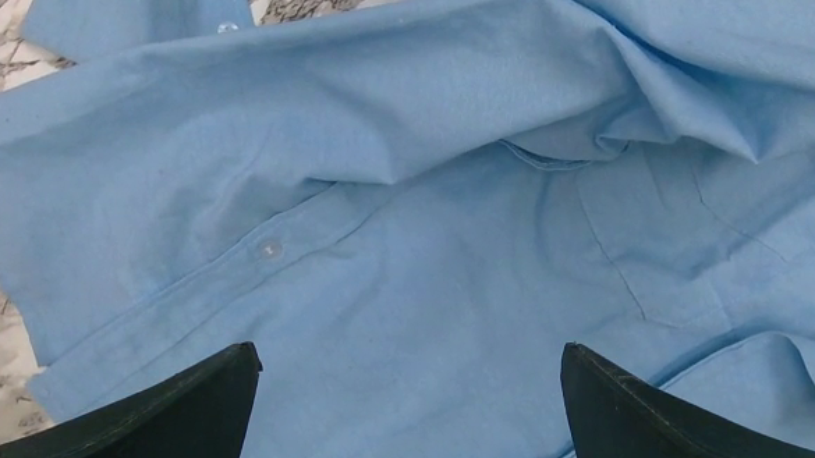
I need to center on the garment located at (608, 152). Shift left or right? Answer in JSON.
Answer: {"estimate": "right"}
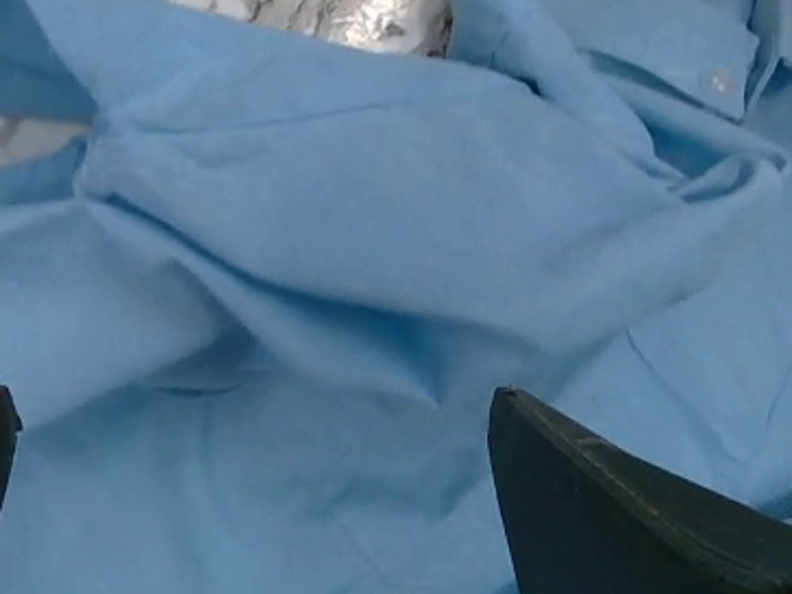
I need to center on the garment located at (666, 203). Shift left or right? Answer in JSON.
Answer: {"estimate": "right"}
